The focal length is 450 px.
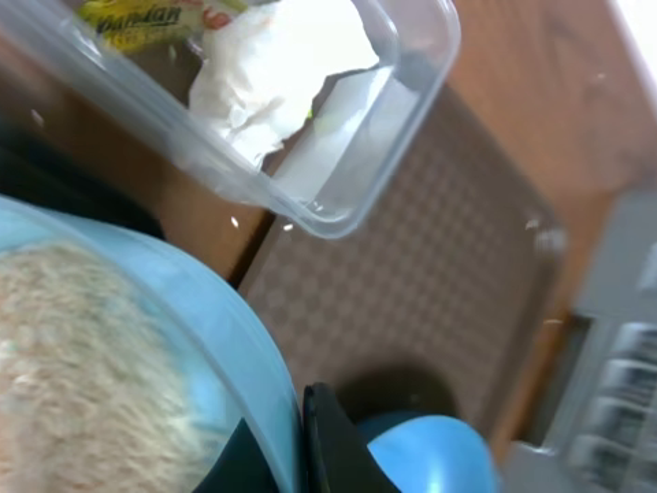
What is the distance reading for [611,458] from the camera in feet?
1.336

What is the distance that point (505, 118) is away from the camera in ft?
1.325

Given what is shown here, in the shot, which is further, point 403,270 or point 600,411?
point 600,411

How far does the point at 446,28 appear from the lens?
21.5 centimetres

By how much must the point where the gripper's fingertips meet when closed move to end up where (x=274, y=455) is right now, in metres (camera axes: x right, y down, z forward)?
(0.000, -0.004, -0.032)

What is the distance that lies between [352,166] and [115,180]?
120 millimetres

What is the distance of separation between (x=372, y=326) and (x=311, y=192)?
0.148 meters

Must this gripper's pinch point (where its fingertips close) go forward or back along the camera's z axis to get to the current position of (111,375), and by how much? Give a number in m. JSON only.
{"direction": "forward", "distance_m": 0.021}

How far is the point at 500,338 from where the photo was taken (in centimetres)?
43.1

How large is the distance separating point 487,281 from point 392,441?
0.538ft

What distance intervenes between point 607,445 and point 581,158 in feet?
0.921

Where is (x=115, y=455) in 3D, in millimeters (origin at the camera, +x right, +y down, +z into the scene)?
(-58, 57, 117)

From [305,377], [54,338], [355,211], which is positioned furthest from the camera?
[305,377]

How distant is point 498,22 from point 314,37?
0.773 ft

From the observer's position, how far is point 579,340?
476 millimetres

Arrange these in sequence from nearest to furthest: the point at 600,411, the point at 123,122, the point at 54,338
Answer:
1. the point at 54,338
2. the point at 123,122
3. the point at 600,411

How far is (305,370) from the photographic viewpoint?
302 millimetres

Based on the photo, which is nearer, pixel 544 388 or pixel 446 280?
pixel 446 280

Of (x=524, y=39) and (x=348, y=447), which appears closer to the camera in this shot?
(x=348, y=447)

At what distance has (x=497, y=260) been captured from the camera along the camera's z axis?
0.415 m

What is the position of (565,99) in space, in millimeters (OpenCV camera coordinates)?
(234, -146, 457)

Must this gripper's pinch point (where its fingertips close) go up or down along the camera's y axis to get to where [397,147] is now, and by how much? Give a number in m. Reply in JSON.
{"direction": "up", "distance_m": 0.079}

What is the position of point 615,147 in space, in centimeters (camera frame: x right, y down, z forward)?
(32.3, -11.2, 52.5)

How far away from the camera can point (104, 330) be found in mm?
112

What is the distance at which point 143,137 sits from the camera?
22.5 centimetres

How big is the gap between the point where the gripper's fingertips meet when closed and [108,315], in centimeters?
5.3

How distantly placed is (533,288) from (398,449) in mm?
213
